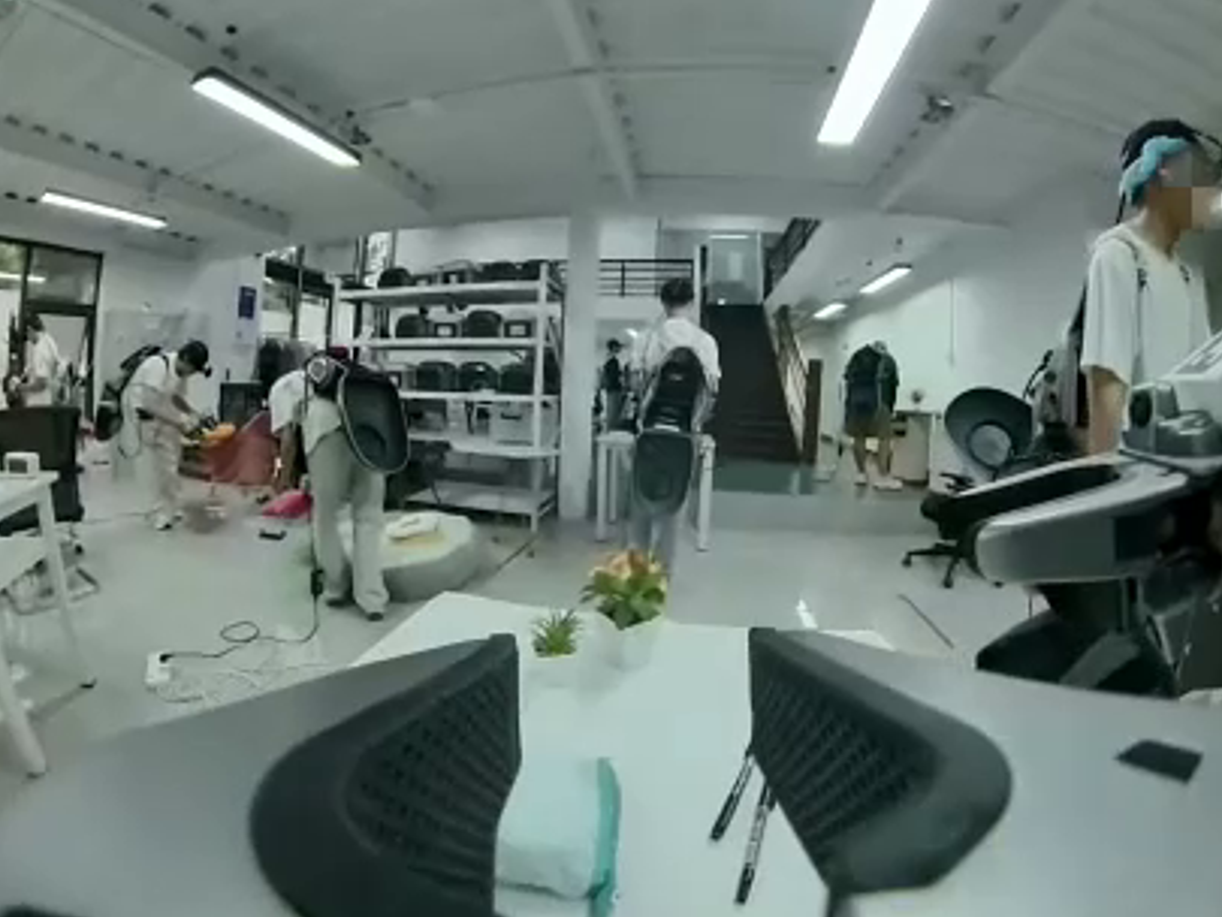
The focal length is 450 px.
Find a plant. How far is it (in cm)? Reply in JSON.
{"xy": [629, 586], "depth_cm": 53.2}
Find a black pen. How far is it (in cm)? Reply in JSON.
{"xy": [761, 809], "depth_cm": 31.4}
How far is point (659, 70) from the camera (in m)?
1.95
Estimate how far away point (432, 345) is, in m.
3.32
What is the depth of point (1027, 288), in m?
2.92
